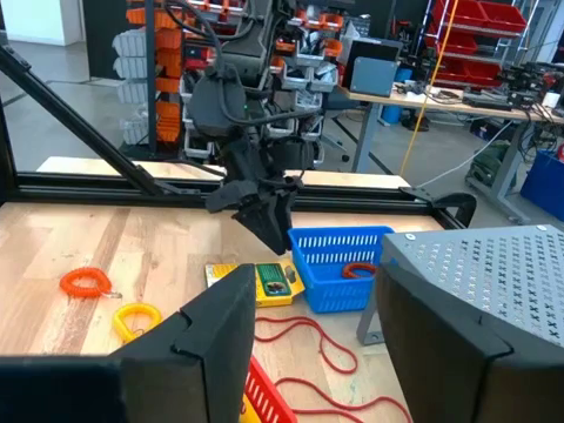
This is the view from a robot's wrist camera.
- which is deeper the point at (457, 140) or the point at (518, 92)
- The point at (457, 140) lies farther out.
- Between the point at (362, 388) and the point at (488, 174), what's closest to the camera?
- the point at (362, 388)
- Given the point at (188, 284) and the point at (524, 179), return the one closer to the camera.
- The point at (188, 284) is nearer the lens.
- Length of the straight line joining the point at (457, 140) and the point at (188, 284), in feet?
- approx 13.9 ft
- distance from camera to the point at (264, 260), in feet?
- Roughly 1.7 ft from the viewpoint.
